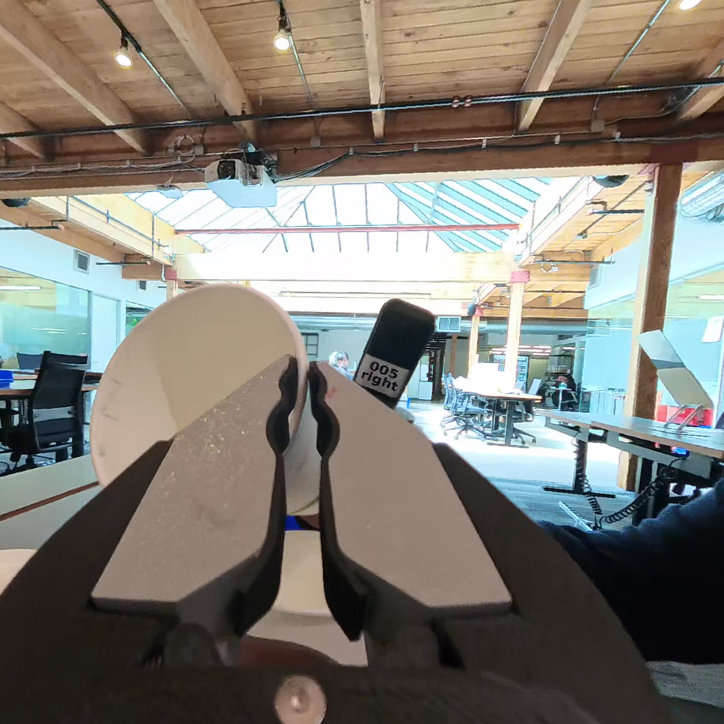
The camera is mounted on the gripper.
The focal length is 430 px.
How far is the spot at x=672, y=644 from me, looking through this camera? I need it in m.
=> About 0.387 m.
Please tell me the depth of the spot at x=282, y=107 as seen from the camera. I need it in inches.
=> The spot at x=282, y=107 sits about 169.9 in away.
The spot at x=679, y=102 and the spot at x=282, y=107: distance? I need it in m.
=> The distance is about 3.284 m.
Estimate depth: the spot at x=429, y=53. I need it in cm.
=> Close to 373.0 cm.
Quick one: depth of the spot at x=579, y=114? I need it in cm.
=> Its depth is about 428.3 cm.
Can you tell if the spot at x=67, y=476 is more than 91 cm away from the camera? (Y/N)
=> N
